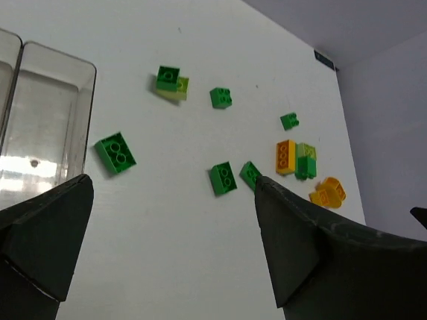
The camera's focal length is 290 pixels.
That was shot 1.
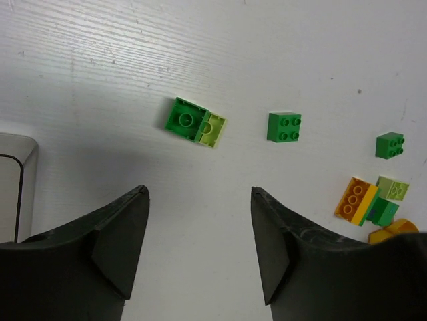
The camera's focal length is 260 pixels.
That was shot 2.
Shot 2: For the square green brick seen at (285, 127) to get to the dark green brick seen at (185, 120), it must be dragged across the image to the left.
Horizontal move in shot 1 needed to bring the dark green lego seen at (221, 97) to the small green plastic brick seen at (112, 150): left.
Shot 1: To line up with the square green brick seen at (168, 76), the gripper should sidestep left.
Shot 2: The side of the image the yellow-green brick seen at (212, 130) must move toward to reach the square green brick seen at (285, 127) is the right.
